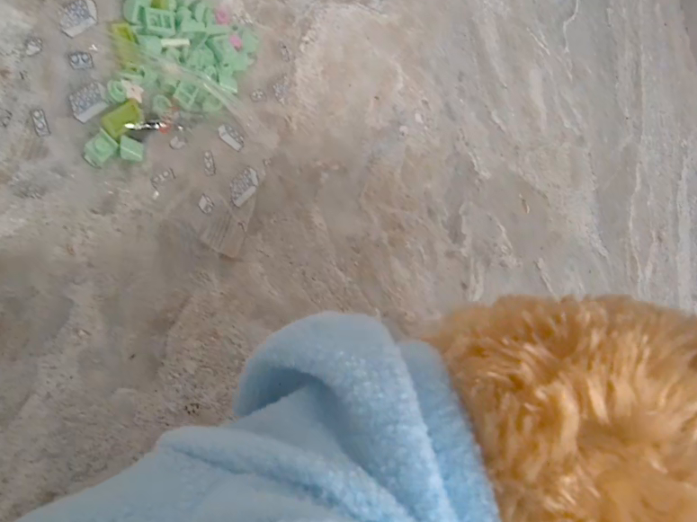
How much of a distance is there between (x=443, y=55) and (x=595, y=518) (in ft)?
1.018

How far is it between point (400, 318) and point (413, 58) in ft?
0.477

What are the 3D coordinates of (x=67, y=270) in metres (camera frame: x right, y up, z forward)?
(-0.097, -0.004, 0.200)

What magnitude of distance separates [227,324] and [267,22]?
0.141m

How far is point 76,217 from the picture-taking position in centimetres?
20.8

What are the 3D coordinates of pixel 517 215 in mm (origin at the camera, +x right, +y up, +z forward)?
(99, 21, 396)

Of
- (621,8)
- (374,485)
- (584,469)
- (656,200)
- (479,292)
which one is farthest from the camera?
(621,8)

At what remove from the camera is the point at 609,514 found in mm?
121

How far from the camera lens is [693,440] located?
12.5 cm

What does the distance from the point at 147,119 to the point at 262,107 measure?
0.055m

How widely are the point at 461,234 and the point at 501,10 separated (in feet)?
0.562

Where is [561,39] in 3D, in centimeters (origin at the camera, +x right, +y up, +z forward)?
(14.7, 14.1, 49.8)

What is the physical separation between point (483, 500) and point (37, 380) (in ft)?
0.471

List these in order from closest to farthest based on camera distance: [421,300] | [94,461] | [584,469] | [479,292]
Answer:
[584,469] < [94,461] < [421,300] < [479,292]

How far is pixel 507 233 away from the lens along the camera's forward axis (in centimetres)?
38.3

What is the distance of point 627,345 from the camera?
0.426 feet

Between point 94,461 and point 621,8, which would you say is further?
point 621,8

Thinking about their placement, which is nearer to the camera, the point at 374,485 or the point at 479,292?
the point at 374,485

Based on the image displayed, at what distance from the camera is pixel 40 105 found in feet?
0.698

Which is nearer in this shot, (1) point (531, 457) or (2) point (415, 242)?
(1) point (531, 457)

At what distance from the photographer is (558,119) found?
46.2 centimetres

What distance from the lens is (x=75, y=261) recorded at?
8.00 inches

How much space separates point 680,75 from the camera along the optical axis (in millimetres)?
636
